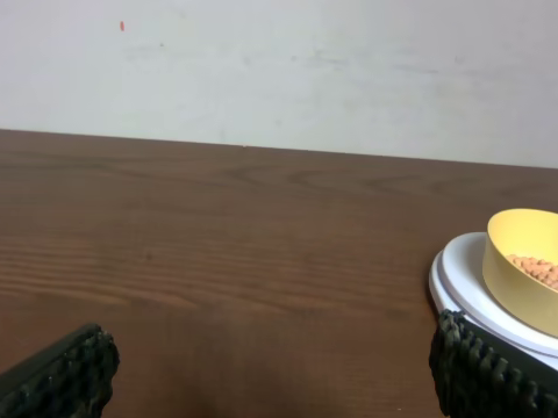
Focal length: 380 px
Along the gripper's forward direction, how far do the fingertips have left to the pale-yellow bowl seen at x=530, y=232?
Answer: 0.219 m.
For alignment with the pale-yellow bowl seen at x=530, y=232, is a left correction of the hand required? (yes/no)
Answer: No.
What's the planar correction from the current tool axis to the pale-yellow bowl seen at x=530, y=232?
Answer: Right: 0.228 m / down: 0.092 m.
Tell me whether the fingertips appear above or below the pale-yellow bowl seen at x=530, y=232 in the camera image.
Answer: Below.
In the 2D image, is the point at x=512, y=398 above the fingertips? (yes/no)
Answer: No.
